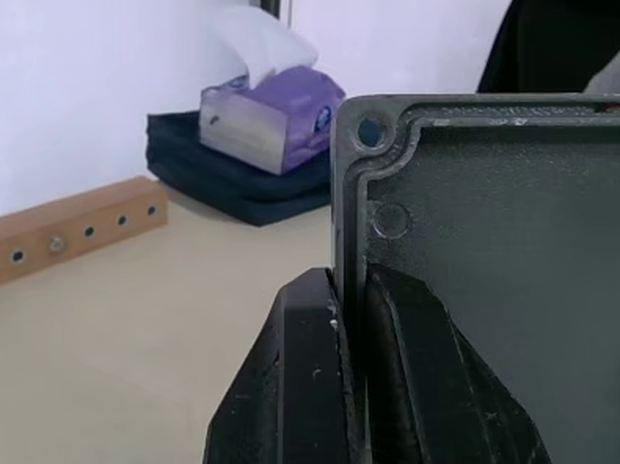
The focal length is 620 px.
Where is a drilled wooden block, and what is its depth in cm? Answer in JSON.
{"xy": [22, 245], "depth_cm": 44.3}
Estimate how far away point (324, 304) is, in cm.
8.0
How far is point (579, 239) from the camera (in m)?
0.106
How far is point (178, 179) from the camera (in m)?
0.568
